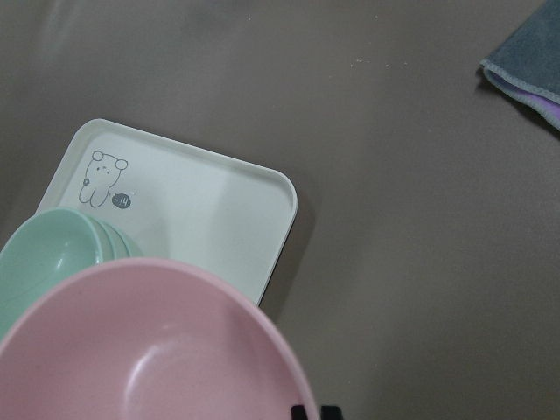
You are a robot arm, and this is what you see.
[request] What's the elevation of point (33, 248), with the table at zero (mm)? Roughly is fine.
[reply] Its height is 72 millimetres.
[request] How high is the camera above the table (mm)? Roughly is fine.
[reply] It's 332 millimetres up.
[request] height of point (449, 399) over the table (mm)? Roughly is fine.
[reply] Its height is 0 millimetres.
